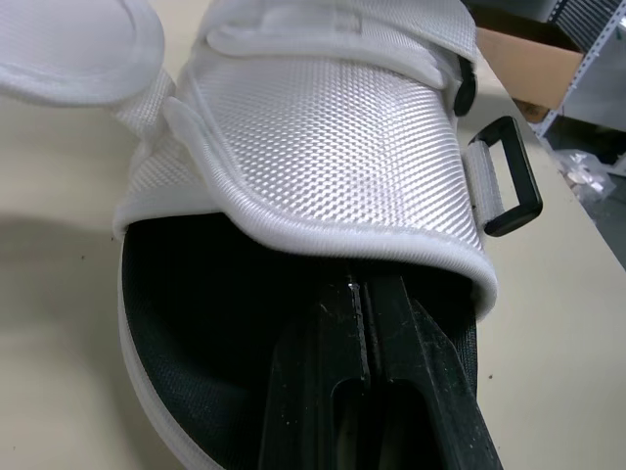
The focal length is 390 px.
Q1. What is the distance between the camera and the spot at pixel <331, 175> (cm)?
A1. 7.8

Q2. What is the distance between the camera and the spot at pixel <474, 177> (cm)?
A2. 10.8

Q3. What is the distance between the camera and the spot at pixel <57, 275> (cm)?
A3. 10.7

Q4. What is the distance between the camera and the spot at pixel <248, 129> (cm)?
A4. 8.5

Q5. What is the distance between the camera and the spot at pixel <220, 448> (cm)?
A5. 7.6

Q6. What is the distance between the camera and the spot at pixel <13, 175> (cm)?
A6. 12.9

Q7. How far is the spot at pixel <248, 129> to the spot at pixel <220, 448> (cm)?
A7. 6.6

